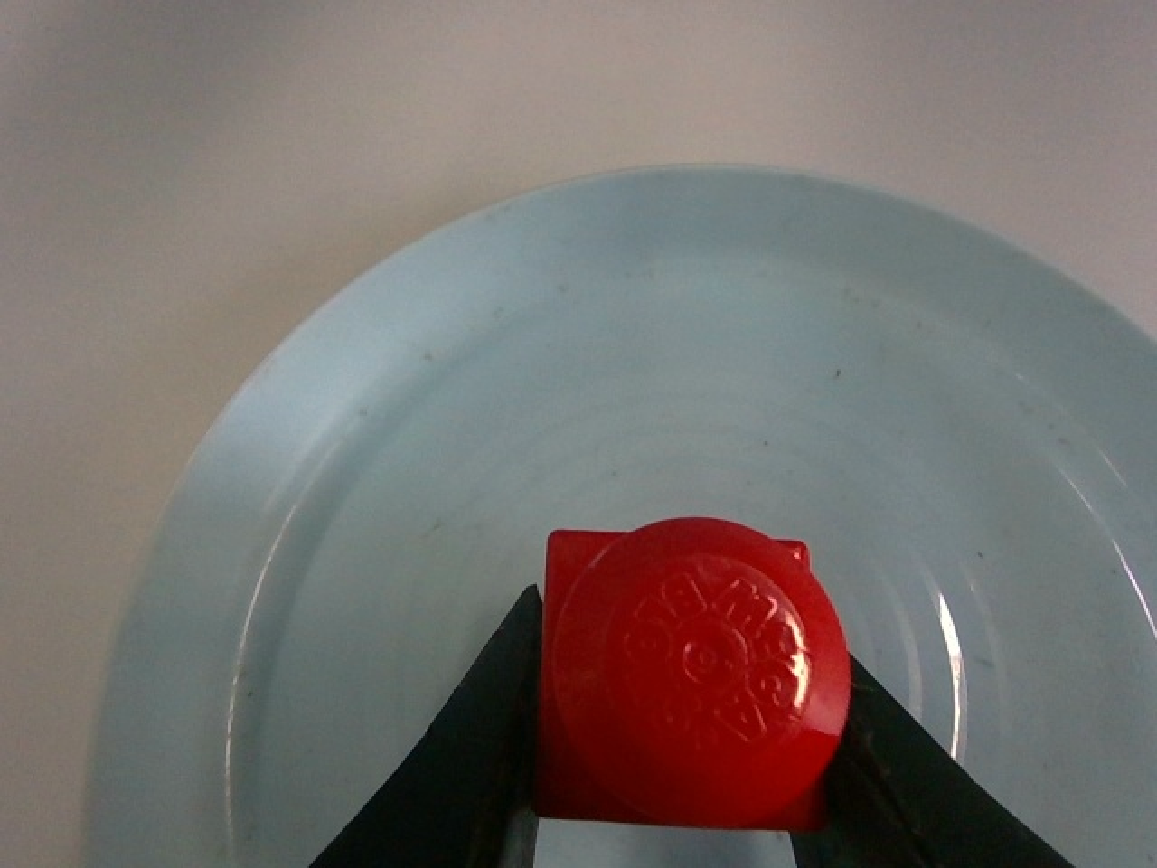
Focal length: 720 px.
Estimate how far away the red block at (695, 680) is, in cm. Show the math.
Real span ≈ 3.0 cm
Edge pixels: (687, 827), (704, 518)
Span in pixels = sqrt((704 - 687)^2 + (827 - 518)^2) = 309 px
Distance = focal length * real span / span in pixels = 720 * 3.0 / 309 = 7.0 cm
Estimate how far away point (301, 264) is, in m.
0.172
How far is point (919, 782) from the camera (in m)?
0.068
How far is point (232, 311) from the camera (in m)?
0.168
